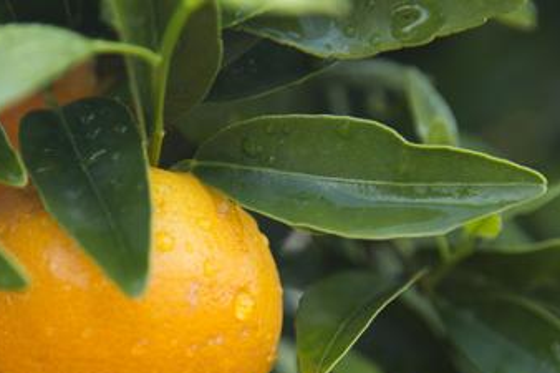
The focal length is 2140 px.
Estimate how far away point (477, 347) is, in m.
0.424
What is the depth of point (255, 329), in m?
0.356
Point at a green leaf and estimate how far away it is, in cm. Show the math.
Location: (357, 176)
Edges: (191, 163), (542, 193)
Size in pixels = sqrt((542 - 191)^2 + (193 - 163)^2) = 352 px
Real size ≈ 6.0 cm
Depth = focal length * real size / size in pixels = 2140 * 6.0 / 352 = 36.5 cm
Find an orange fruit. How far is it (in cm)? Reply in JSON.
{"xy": [118, 332], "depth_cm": 34.4}
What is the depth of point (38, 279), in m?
0.346
